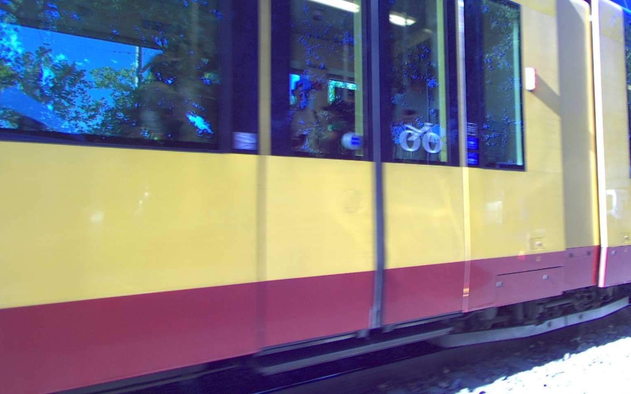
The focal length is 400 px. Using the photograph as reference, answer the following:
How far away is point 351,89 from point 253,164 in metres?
0.78

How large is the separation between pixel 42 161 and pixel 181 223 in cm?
62

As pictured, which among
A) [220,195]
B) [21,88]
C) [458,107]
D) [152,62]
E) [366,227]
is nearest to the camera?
[21,88]

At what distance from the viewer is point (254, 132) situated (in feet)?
7.14

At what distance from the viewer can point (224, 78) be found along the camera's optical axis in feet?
6.91

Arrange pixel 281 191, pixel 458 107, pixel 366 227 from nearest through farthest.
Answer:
pixel 281 191, pixel 366 227, pixel 458 107

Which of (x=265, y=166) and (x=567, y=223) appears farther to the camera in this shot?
(x=567, y=223)

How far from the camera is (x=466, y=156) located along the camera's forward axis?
289 cm

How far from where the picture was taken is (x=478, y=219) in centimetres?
295

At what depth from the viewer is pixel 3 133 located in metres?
1.72

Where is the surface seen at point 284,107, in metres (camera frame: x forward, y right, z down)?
(2.25, -0.17, -0.48)

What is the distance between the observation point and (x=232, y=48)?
2.11 m

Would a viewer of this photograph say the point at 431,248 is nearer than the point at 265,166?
No

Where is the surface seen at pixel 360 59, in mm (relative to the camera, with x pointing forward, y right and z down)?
(2539, 287, -840)

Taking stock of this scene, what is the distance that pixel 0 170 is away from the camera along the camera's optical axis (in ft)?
5.62

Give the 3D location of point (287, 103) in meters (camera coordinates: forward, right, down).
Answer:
(2.32, -0.16, -0.52)

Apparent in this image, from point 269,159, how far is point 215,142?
307 mm

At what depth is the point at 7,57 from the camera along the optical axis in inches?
69.6

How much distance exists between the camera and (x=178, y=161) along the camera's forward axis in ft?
6.56

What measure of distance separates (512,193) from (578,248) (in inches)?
43.1

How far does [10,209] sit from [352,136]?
1.70 meters

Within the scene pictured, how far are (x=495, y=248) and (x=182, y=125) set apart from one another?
2.38 meters

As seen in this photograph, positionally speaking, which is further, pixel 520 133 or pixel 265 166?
pixel 520 133
